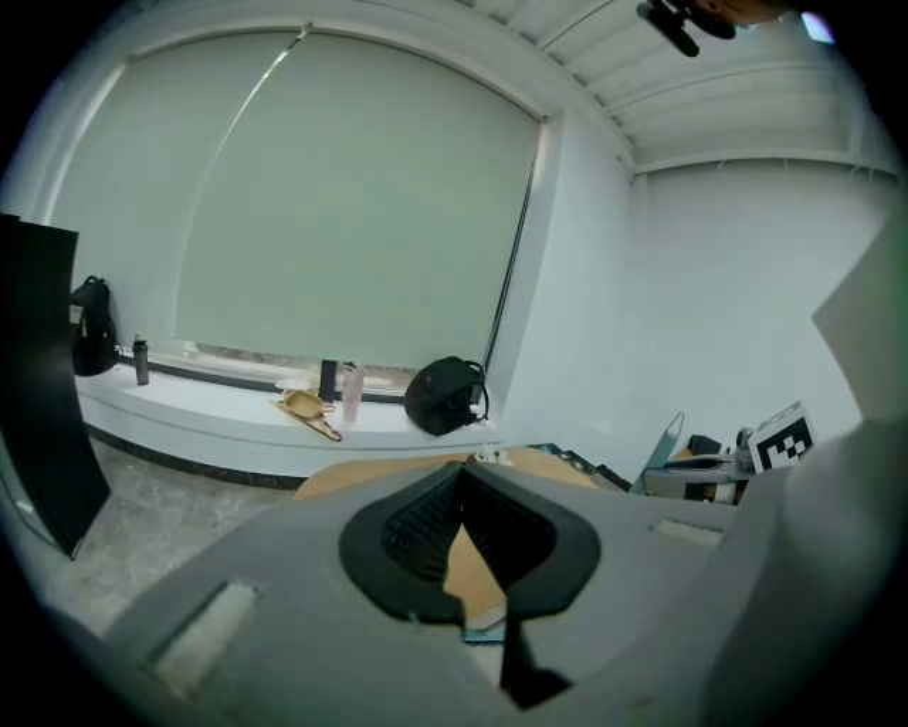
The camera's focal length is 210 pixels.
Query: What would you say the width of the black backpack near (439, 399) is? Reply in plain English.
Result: The width of the black backpack near (439, 399) is 40.6 centimeters.
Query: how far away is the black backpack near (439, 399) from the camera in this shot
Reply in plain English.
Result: The distance from the camera to the black backpack near (439, 399) is 92.2 centimeters.
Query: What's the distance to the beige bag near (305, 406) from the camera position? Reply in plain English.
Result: The estimated depth of the beige bag near (305, 406) from the camera is 83.6 centimeters.
